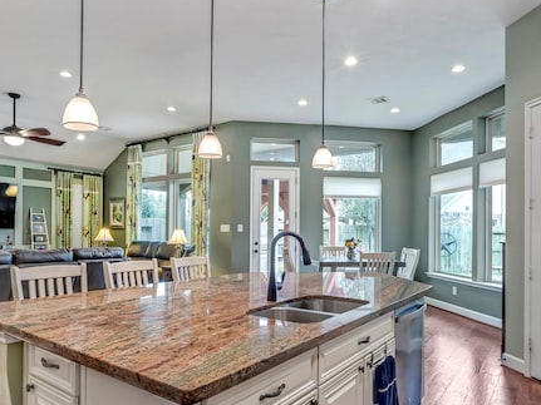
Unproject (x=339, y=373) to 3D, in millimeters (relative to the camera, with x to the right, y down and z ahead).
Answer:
(279, 695, 1578)

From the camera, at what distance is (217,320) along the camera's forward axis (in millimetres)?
1634

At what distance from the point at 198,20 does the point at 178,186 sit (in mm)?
4720

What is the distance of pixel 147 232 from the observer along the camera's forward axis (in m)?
8.48

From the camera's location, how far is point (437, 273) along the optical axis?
636cm

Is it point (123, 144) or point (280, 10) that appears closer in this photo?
point (280, 10)

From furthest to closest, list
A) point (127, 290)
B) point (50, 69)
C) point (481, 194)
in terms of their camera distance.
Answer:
point (481, 194) > point (50, 69) > point (127, 290)

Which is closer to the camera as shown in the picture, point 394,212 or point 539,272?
point 539,272

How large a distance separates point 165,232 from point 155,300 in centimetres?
633

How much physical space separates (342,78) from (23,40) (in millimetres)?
3417

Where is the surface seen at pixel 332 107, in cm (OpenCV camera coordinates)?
(90, -139, 592)

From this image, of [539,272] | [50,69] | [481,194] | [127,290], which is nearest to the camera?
[127,290]

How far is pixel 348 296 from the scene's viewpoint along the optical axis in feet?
7.28

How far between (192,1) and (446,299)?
538 centimetres

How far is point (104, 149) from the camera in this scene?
8707 millimetres

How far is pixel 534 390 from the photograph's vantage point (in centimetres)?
301

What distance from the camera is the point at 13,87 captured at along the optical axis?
5259 millimetres

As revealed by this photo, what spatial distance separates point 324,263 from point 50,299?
366 centimetres

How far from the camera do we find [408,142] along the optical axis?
7.19 m

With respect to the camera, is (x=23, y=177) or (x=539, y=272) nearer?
(x=539, y=272)

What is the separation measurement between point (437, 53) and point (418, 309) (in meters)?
2.89

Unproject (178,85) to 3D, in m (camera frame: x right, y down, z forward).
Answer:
(-1.19, -1.49, 5.14)

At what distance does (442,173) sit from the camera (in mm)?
6376
